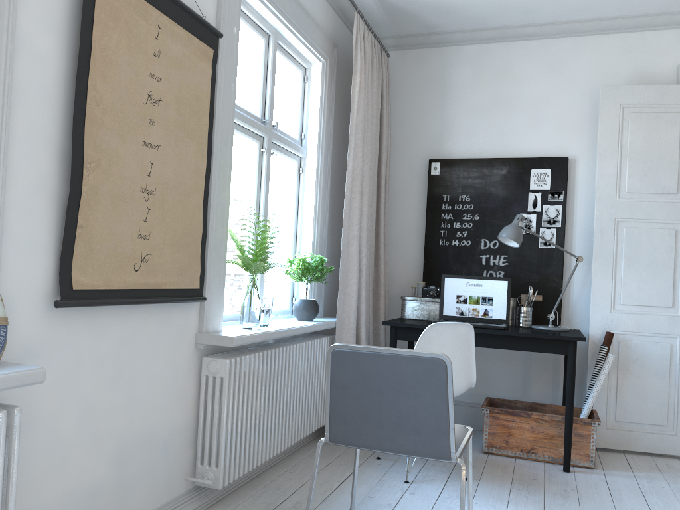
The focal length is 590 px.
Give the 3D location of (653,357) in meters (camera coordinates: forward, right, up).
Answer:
(3.71, 1.97, -0.58)

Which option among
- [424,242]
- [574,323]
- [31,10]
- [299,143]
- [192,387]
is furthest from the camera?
[424,242]

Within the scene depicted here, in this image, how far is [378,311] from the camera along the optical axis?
4084 millimetres

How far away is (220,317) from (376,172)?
187 centimetres

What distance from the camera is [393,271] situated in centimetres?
440

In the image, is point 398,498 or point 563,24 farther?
point 563,24

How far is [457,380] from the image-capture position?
3.03 metres

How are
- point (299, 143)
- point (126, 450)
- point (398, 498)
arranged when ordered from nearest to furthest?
point (126, 450)
point (398, 498)
point (299, 143)

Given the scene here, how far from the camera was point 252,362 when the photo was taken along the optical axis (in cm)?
266

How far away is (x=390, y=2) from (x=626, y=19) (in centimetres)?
155

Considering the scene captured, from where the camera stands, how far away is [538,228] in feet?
13.2

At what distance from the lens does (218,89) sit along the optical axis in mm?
2511

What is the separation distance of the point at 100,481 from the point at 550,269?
3.07 metres

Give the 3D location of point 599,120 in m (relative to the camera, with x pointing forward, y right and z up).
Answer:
(3.80, 1.68, 0.94)

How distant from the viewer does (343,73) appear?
4062mm

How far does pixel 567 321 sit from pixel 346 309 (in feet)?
5.06

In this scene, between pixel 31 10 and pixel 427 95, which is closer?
pixel 31 10

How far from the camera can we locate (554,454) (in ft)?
11.2

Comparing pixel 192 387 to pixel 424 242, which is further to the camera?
pixel 424 242

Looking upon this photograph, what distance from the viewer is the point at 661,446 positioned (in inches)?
145

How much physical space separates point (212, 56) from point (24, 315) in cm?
131

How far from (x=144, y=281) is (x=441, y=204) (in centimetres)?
263

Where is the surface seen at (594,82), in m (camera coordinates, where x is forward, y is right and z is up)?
(3.98, 1.72, 1.24)
